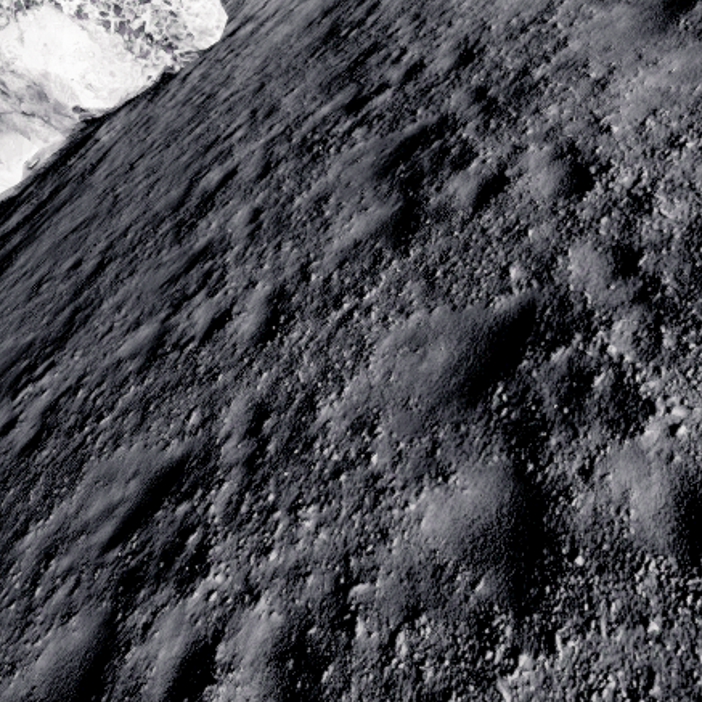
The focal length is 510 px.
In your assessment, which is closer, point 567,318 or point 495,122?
point 567,318

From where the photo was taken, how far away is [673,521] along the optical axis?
361cm

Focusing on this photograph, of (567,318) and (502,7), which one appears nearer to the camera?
(567,318)

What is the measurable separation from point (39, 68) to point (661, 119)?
50.4ft

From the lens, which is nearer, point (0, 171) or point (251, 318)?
point (251, 318)

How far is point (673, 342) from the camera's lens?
13.8ft

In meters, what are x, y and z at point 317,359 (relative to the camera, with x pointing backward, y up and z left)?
(-5.99, -0.06, 0.39)

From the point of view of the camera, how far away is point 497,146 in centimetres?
661

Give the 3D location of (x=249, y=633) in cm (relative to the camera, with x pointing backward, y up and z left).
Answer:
(-457, -229, 84)

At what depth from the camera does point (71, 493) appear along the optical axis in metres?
6.69

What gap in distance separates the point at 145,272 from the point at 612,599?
848cm

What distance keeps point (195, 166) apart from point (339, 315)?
275 inches

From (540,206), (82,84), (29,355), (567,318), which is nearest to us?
(567,318)

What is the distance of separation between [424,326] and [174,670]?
3.80 m

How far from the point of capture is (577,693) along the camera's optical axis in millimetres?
3405

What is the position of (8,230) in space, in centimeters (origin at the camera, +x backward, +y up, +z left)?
(-1582, 387, 1082)

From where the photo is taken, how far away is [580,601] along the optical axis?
3.63 m

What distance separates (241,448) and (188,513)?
0.81m

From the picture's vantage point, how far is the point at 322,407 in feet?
18.2

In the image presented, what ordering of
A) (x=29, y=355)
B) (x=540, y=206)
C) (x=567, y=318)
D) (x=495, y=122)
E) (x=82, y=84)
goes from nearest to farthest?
(x=567, y=318) < (x=540, y=206) < (x=495, y=122) < (x=29, y=355) < (x=82, y=84)

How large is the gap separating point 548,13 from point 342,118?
3856 millimetres

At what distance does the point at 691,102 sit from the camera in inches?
217

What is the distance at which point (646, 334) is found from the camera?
14.3 feet
